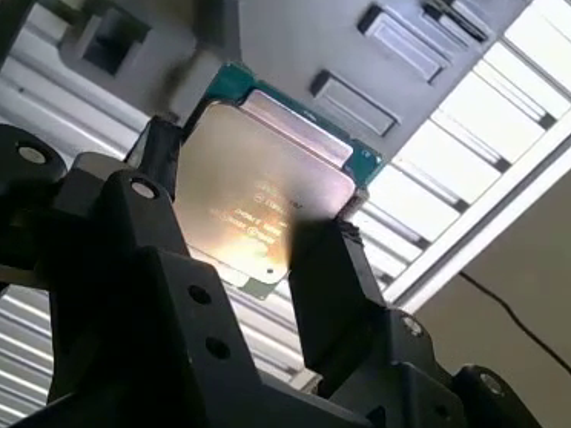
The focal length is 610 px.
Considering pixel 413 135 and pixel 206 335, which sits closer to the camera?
pixel 206 335

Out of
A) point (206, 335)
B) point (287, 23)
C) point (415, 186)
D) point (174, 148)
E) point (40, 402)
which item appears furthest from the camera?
point (40, 402)

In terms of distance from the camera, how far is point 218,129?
0.13 metres

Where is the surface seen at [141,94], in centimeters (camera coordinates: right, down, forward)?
(-9.1, -7.5, 37.6)

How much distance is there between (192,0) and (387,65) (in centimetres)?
12.4

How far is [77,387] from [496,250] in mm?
1528

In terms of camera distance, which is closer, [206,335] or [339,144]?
[206,335]

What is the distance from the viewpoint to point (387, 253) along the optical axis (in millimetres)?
467

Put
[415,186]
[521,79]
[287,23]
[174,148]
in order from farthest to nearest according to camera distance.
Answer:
[415,186] > [521,79] > [287,23] > [174,148]

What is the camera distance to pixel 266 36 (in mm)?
365

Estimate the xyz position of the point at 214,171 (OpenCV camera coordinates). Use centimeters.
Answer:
(-1.7, -1.0, 13.9)

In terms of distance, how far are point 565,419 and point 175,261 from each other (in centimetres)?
205.4

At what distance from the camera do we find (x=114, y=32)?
341 mm

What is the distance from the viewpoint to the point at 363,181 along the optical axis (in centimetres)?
14.6

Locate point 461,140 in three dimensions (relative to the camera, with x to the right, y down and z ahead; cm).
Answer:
(11.8, -5.0, 42.4)

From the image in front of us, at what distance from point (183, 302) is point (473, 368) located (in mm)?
64

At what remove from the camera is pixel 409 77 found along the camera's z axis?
0.39 metres

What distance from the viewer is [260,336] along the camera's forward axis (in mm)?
498

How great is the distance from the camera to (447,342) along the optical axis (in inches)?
65.48

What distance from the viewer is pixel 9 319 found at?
1.533ft

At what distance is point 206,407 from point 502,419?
6.2 centimetres

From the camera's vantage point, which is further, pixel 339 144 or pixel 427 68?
pixel 427 68

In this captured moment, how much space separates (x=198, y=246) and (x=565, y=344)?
1765 millimetres
